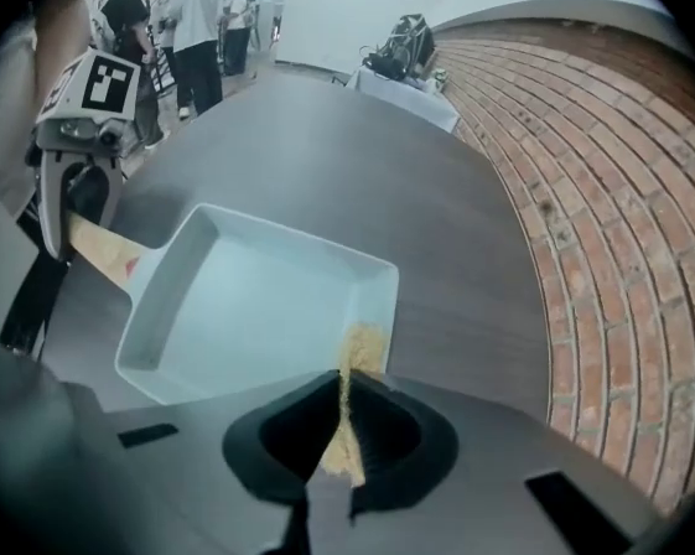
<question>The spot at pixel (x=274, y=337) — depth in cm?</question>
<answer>Around 15.3 cm.</answer>
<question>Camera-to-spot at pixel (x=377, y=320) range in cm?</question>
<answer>Looks like 16.4 cm.</answer>
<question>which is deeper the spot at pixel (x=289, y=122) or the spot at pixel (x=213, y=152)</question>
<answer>The spot at pixel (x=289, y=122) is further away.</answer>
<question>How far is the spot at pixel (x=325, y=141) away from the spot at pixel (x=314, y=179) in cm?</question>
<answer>About 10.8 cm, straight-line.</answer>
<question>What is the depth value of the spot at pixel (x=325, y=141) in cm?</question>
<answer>Roughly 27.9 cm from the viewpoint.</answer>
